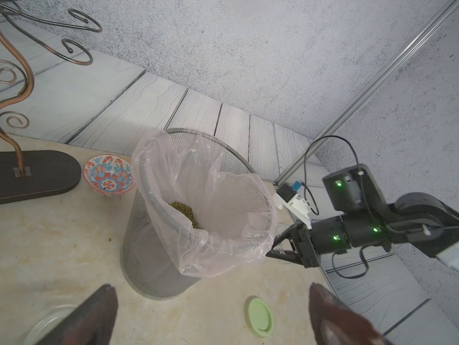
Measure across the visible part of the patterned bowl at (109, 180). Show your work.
True size ≈ 10.7 cm
Opposite edges: (103, 154), (112, 196)
Apparent size = √((112 - 103)² + (196 - 154)²) = 43 px
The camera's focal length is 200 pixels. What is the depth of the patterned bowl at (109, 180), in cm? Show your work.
Depth = focal length · true size / apparent size = 200 · 10.7 / 43 = 49.8 cm
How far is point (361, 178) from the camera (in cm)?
30.3
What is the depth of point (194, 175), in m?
0.432
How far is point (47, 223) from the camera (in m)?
0.405
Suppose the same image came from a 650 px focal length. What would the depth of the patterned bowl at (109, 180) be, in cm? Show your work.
Depth = focal length · true size / apparent size = 650 · 10.7 / 43 = 161.7 cm
